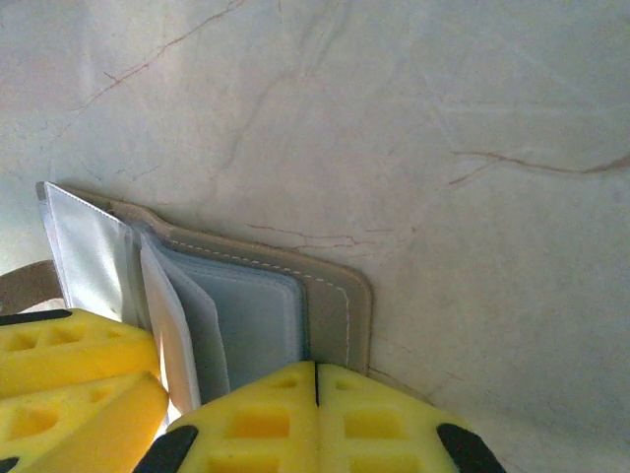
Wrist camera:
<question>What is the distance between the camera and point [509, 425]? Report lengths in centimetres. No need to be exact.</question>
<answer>Roughly 7 cm</answer>
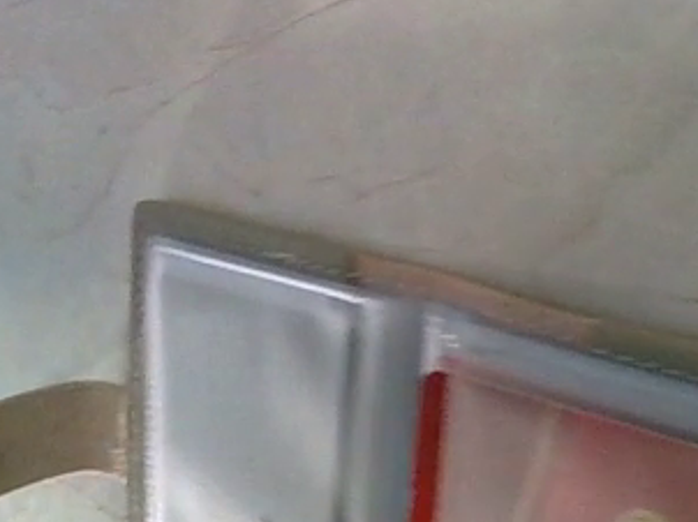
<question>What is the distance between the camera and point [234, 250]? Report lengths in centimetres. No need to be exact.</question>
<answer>Roughly 16 cm</answer>
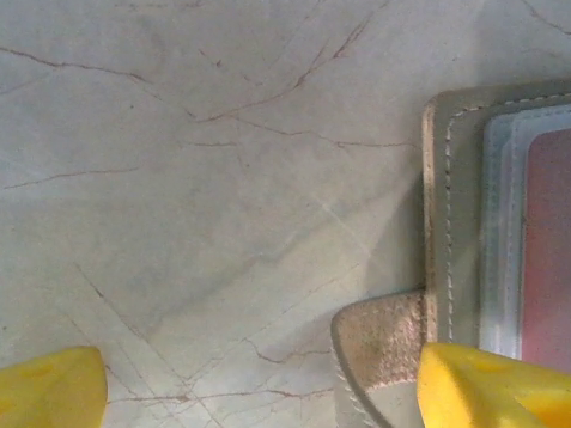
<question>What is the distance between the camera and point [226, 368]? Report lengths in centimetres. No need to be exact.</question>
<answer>Roughly 10 cm</answer>
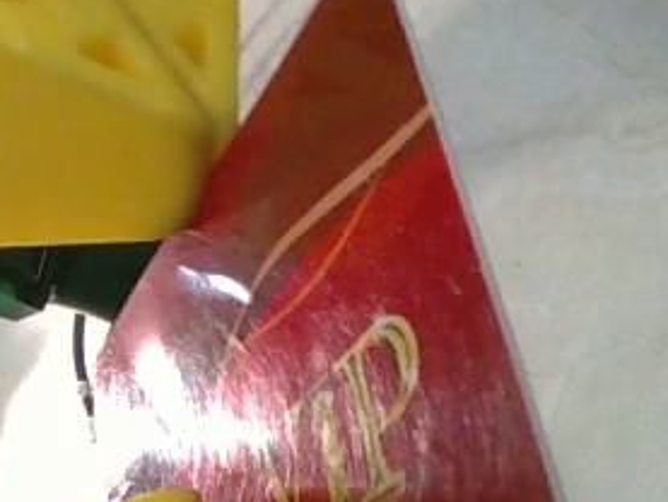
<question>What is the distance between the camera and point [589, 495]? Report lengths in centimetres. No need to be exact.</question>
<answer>Roughly 24 cm</answer>
